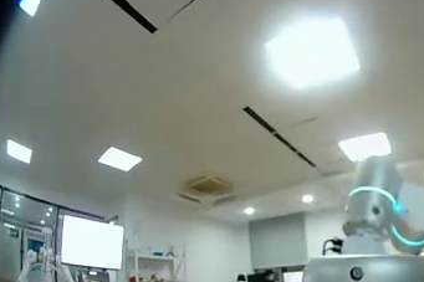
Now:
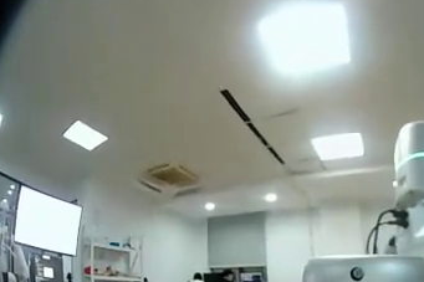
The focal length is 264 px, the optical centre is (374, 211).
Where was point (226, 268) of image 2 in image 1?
[269, 269]
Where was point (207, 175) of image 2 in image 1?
[241, 184]
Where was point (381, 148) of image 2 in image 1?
[407, 145]
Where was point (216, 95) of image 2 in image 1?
[239, 112]
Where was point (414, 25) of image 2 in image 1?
[415, 26]
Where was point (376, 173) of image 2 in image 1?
[406, 168]
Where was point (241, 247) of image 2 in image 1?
[283, 247]
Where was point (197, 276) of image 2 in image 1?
[240, 277]
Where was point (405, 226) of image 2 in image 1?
[338, 253]
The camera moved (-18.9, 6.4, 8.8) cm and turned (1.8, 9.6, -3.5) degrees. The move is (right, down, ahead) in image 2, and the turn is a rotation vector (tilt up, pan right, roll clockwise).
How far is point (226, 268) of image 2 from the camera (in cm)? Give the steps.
In image 1: (269, 269)
Lens distortion: too large to triangulate
Depth by eye ≈ 456.9 cm
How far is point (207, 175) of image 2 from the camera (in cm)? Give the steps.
In image 1: (241, 184)
Lens distortion: too large to triangulate
Depth by eye ≈ 348.3 cm
